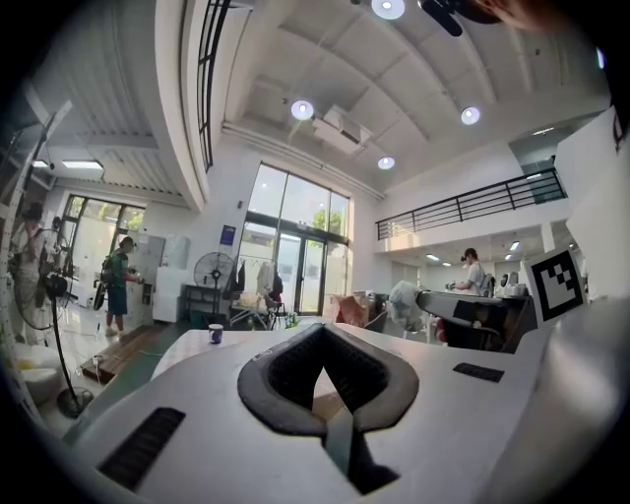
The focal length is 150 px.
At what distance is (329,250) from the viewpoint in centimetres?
490.4

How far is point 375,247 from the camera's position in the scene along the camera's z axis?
5.53 meters

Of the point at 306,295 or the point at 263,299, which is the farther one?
the point at 306,295

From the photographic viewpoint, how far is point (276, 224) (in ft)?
13.17

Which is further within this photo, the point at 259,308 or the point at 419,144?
the point at 419,144

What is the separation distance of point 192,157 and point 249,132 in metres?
2.36

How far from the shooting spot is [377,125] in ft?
12.31

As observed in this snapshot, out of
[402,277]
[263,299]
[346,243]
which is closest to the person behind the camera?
[263,299]

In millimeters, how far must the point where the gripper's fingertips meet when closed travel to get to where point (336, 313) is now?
3509

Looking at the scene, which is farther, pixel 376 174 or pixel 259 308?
pixel 376 174

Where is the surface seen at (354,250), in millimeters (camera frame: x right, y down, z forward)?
(1249, -51, 5062)

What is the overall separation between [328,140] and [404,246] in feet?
13.46

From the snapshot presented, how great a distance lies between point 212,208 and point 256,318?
2.73 m

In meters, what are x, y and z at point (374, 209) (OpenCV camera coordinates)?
(2.337, -1.797, 5.907)

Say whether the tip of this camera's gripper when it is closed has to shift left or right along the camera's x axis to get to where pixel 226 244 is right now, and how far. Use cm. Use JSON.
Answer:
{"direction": "left", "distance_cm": 211.5}

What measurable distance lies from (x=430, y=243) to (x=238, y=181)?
5.72 metres

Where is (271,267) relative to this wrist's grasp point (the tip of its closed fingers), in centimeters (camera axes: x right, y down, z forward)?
(-111.4, 30.3, 326.6)

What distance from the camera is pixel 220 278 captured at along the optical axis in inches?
100.55

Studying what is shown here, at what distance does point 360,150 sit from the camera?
15.493 feet

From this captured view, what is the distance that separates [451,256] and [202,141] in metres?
8.32

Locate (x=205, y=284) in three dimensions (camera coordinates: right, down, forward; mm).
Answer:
(-2399, 699, 2680)

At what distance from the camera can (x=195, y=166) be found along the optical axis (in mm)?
1786

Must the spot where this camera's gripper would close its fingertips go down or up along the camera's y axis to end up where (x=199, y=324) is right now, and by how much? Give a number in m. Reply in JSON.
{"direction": "down", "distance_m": 1.280}

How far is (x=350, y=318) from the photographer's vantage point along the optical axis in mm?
3025

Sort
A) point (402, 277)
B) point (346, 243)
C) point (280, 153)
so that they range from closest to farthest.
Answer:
point (280, 153) < point (346, 243) < point (402, 277)

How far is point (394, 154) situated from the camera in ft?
15.44

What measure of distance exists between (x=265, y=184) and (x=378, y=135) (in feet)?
13.37
